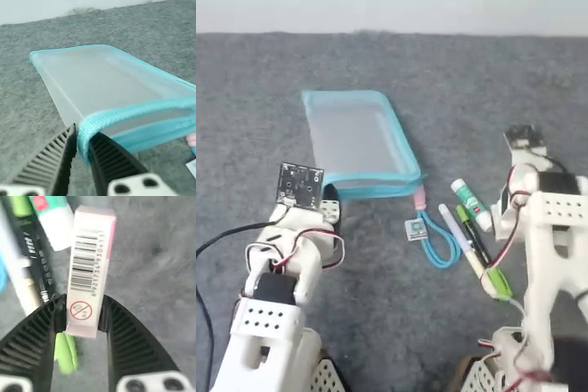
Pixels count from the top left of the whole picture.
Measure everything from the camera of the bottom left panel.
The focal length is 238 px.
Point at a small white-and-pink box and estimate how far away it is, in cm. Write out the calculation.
Position in the image: (89, 270)
Opposite edges: (69, 269), (107, 274)
Size in pixels = sqrt((107 - 69)^2 + (274 - 269)^2) = 38 px
True size ≈ 1.7 cm
Distance = focal length * true size / size in pixels = 238 * 1.7 / 38 = 10.6 cm
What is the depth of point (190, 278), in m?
0.170
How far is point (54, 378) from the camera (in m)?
0.203
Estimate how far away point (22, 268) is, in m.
0.159
